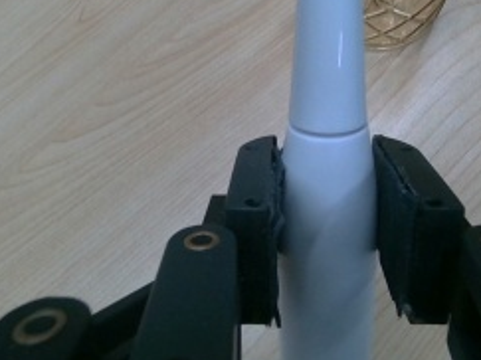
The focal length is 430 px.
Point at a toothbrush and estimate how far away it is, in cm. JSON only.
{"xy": [329, 165], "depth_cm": 8.9}
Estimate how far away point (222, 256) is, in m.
0.069
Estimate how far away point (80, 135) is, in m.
0.231
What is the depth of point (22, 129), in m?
0.235
